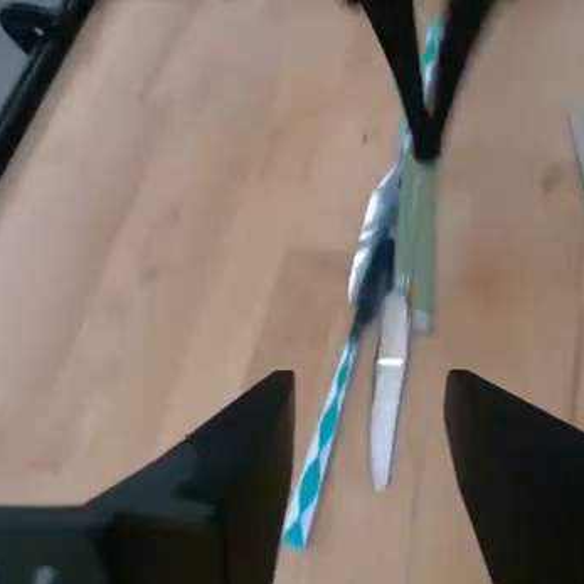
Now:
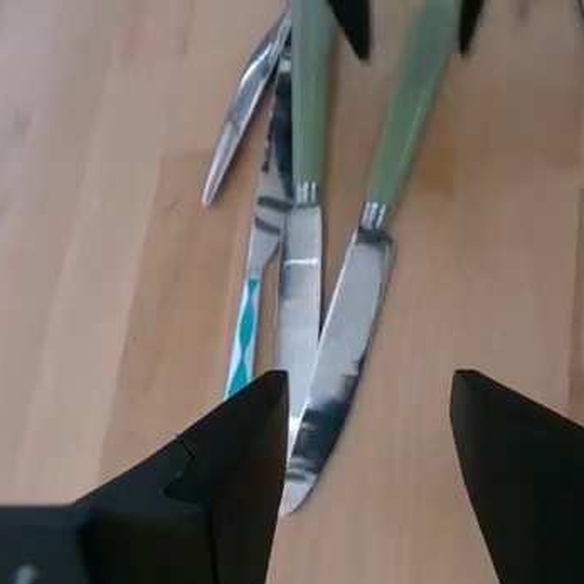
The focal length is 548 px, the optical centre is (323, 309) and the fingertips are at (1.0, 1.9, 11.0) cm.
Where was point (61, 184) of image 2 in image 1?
[203, 260]
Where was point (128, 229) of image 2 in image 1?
[255, 299]
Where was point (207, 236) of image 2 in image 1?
[315, 312]
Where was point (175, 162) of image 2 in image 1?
[296, 254]
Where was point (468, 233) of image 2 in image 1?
[500, 330]
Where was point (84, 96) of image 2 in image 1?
[227, 199]
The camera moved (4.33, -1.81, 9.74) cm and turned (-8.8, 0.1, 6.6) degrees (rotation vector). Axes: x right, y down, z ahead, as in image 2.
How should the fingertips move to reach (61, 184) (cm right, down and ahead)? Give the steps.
Same point in image 1: (203, 260)
Lens distortion: small
Without the rotation = (203, 260) rotated by (8.8, -0.1, -6.6) degrees = (189, 188)
Shift in x = 189 - 61 = 128 px
Pixels from centre = 189 - 323 = -134 px
Depth = (focal length × move right - pixels from centre × move ahead) / shift = (548 × 4.33 - (-134) × 9.74) / 128 = (2372.84 - (-1305.16)) / 128 = 3678 / 128 = 28.7 cm
Right of the camera = (x - centre x) × depth / focal length = (61 - 323) × 28.7 / 548 = -13.7 cm
Down from the camera = (y - centre y) × depth / focal length = (184 - 309) × 28.7 / 548 = -6.5 cm
Offset = (right, down, depth) - fingertips = (-13.7, -6.5, 28.7) - (1.0, 1.9, 11.0) = (-14.7, -8.4, 17.7) cm
Would the fingertips close on that exact spot? no
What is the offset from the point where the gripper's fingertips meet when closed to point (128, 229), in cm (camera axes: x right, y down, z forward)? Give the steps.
Same point in image 1: (255, 299)
Lens distortion: small
Without the rotation = (255, 299) rotated by (8.8, -0.1, -6.6) degrees = (247, 222)
Shift in x = 247 - 128 = 119 px
Pixels from centre = 247 - 323 = -76 px
Depth = (focal length × move right - pixels from centre × move ahead) / shift = (548 × 4.33 - (-76) × 9.74) / 119 = (2372.84 - (-740.24)) / 119 = 3113.08 / 119 = 26.2 cm
Right of the camera = (x - centre x) × depth / focal length = (128 - 323) × 26.2 / 548 = -9.3 cm
Down from the camera = (y - centre y) × depth / focal length = (229 - 309) × 26.2 / 548 = -3.8 cm
Offset = (right, down, depth) - fingertips = (-9.3, -3.8, 26.2) - (1.0, 1.9, 11.0) = (-10.3, -5.7, 15.2) cm
Would the fingertips close on that exact spot? no
